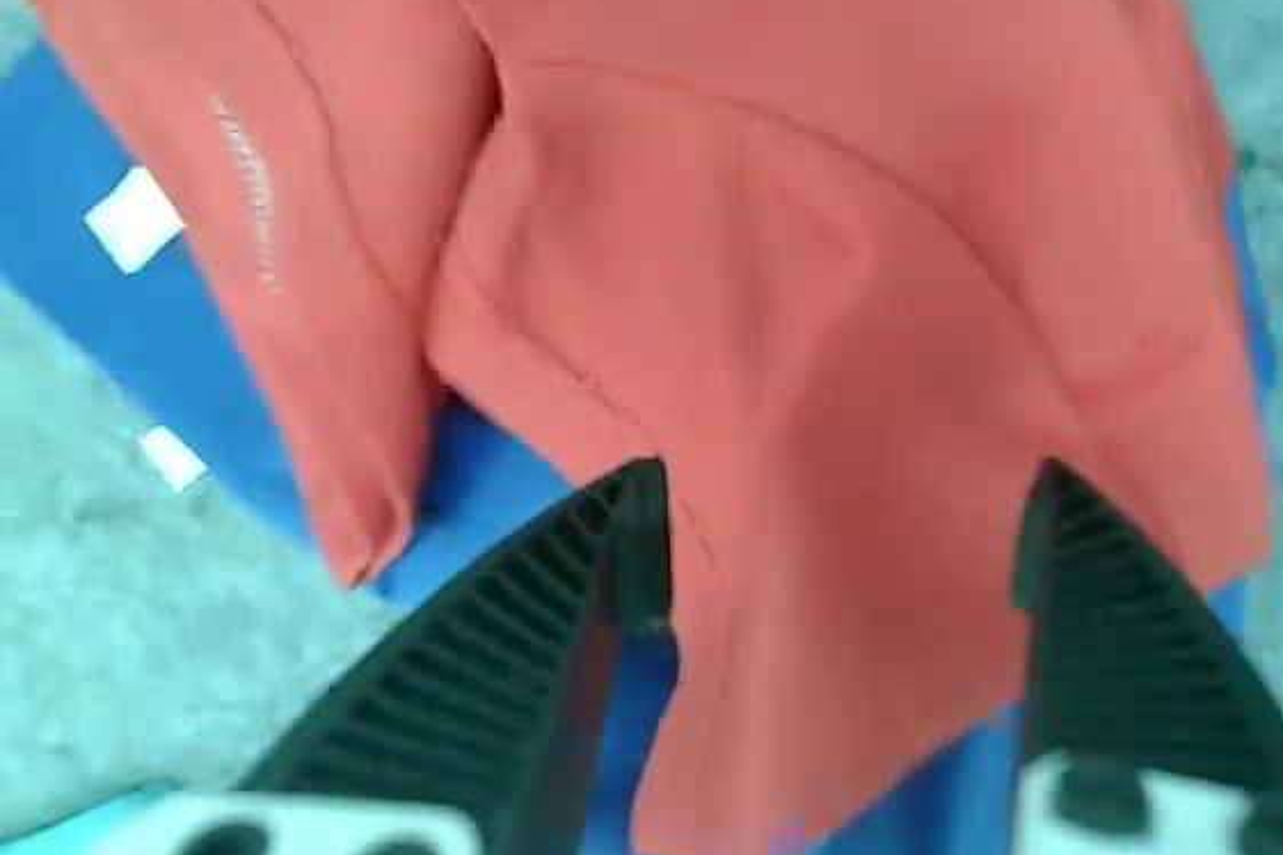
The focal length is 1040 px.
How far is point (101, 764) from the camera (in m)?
0.22
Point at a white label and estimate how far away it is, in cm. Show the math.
Pixel: (131, 218)
Opposite edges: (110, 193), (159, 247)
Span in pixels = sqrt((159 - 110)^2 + (247 - 193)^2) = 73 px
True span ≈ 1.2 cm
Distance from the camera = focal length * true span / span in pixels = 1040 * 1.2 / 73 = 17.1 cm
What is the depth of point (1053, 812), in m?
0.07
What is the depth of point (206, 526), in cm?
20.1
